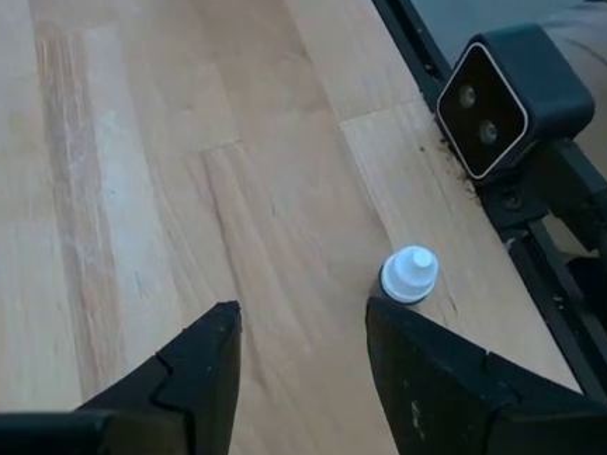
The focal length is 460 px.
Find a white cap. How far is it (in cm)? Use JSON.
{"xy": [409, 275], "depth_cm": 14.5}
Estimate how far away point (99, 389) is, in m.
0.177
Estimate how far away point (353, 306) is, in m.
0.180
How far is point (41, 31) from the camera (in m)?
0.257
